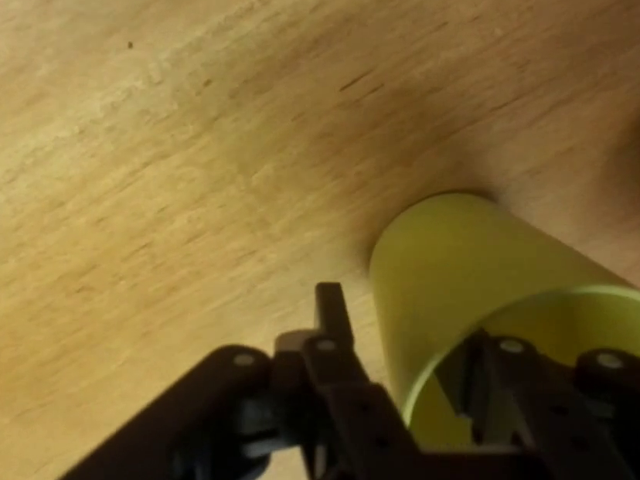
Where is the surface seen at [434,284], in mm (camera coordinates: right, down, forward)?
(32, 13, 163)

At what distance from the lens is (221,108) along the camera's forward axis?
0.19 metres

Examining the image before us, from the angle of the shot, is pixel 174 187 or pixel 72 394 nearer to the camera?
pixel 174 187

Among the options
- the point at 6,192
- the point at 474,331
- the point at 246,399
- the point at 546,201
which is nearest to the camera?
the point at 246,399

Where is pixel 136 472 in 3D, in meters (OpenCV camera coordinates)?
(-0.028, 0.036, 0.085)

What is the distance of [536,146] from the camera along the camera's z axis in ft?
0.69

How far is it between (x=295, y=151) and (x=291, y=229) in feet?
0.10

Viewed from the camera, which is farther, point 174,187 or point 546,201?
point 546,201

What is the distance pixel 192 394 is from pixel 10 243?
0.13 m

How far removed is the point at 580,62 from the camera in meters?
0.20

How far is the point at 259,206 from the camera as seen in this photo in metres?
0.20

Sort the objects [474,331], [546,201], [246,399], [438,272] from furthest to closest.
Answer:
[546,201], [438,272], [474,331], [246,399]

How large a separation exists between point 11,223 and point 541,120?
7.44 inches

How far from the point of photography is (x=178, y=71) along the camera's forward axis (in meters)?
0.18

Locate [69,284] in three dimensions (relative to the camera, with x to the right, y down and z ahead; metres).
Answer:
(-0.094, 0.017, 0.207)

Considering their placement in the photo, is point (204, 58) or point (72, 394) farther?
point (72, 394)

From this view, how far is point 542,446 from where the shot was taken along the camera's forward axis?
0.09 m

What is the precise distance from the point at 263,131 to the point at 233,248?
4.6 centimetres

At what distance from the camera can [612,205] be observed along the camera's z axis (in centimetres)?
22.7

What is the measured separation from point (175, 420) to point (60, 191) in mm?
122

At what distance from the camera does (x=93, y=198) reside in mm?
193

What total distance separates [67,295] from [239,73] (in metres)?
0.11

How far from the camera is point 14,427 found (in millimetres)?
234
